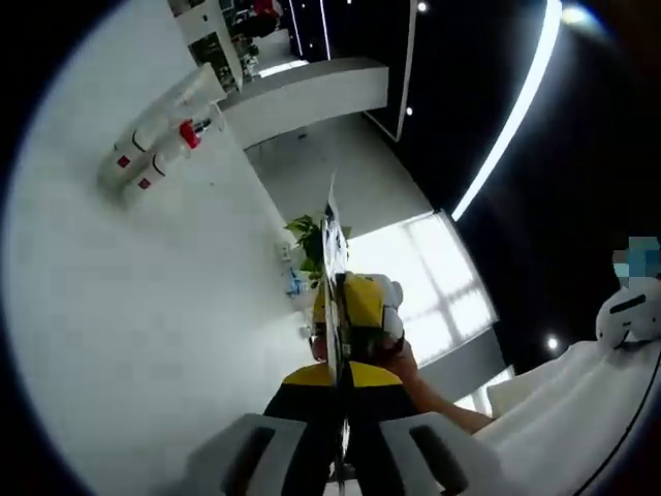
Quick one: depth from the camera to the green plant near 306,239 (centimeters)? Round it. 107 centimeters
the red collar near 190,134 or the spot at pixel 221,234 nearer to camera the red collar near 190,134
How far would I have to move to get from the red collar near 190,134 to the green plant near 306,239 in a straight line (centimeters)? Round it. 89 centimeters
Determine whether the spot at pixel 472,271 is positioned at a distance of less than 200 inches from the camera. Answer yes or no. yes
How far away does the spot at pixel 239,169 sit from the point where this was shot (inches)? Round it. 32 inches
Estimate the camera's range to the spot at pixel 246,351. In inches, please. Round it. 15 inches
